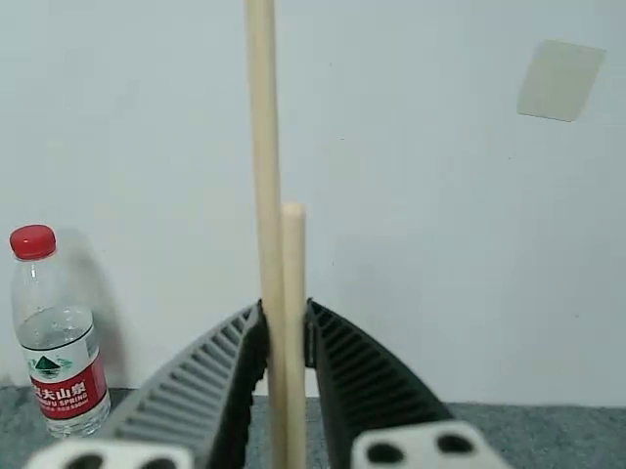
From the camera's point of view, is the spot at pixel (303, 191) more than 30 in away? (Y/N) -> N
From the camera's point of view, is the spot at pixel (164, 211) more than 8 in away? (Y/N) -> Y
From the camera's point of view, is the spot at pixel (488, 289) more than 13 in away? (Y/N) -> Y
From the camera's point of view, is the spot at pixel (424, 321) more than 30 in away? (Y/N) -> N
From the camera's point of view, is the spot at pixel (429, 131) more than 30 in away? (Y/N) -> N
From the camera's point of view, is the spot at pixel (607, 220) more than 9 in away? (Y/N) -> Y
